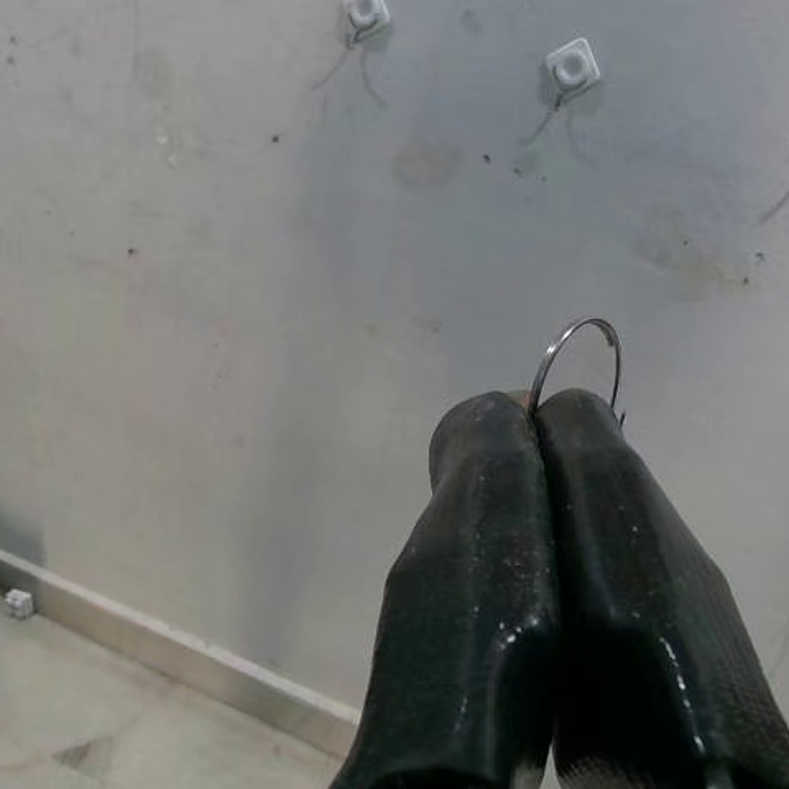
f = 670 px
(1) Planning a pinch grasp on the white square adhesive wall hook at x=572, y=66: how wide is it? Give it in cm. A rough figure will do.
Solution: Approximately 4 centimeters.
